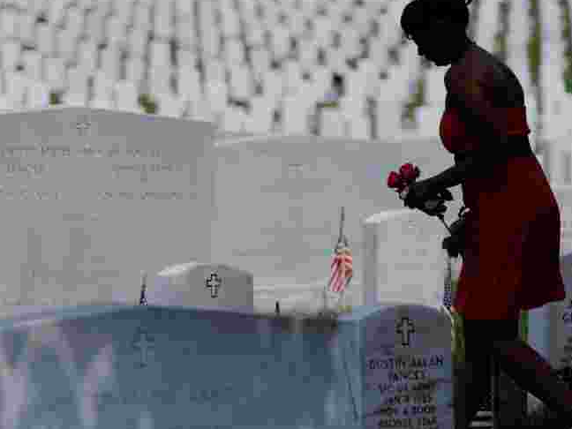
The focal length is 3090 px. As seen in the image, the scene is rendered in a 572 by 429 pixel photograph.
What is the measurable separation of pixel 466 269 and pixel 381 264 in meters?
7.22

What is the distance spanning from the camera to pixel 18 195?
1680 centimetres

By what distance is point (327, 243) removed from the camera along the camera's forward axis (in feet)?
72.6

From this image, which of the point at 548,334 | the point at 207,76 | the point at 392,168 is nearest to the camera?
the point at 548,334

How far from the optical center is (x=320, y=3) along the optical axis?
5742 cm

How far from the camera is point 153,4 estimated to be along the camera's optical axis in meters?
57.3

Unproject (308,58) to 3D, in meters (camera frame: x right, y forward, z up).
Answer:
(0.35, 48.05, 2.42)

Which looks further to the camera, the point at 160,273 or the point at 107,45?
the point at 107,45

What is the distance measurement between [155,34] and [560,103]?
1490 cm

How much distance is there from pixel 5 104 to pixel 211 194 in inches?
720

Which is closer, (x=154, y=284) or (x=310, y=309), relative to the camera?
(x=154, y=284)

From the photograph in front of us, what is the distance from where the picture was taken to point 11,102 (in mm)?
37618

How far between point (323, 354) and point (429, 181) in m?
1.16

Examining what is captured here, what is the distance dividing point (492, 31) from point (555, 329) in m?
39.1

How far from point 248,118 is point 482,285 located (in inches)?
984

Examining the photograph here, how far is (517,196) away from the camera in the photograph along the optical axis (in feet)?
37.5

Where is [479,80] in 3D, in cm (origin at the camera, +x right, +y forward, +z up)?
(72, 1142, 49)

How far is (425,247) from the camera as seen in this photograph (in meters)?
19.1

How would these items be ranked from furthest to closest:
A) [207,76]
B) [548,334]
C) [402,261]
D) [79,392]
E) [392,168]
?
[207,76], [392,168], [402,261], [548,334], [79,392]

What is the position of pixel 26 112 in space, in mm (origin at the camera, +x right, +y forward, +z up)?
(-1415, 16814, 555)

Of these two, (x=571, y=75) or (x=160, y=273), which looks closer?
(x=160, y=273)

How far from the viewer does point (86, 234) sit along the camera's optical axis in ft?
57.2

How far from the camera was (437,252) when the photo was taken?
19.4 metres
